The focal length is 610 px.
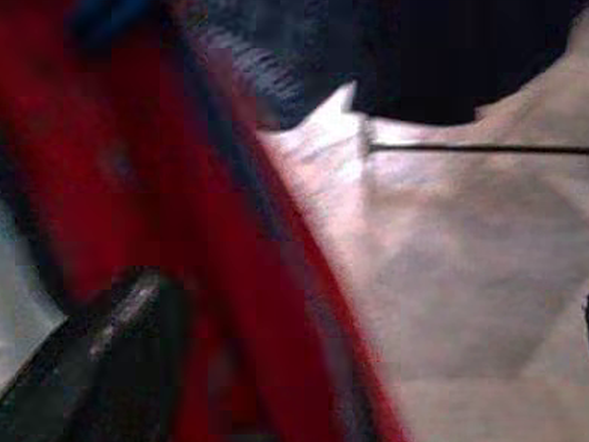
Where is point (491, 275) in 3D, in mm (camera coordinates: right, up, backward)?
(289, -80, -866)

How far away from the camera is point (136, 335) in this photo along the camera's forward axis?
0.080m

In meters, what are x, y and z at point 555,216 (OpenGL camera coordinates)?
(0.401, 0.007, -0.903)

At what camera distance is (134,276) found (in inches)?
3.60

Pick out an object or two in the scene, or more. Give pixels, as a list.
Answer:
- red cloth (247, 358)

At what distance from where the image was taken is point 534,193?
0.944m

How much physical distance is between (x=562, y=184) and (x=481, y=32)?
50.9 cm

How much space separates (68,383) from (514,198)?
3.155 ft

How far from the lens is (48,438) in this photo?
6.1 cm

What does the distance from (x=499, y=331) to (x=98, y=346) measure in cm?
80.4

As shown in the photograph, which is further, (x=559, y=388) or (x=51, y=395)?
(x=559, y=388)

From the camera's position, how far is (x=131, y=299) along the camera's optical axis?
0.278 feet

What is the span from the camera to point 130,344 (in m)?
0.078

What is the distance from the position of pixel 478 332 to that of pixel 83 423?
80.8cm

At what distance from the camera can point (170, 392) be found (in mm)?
90

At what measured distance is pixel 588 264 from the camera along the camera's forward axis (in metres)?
0.833

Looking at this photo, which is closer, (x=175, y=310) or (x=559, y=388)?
(x=175, y=310)
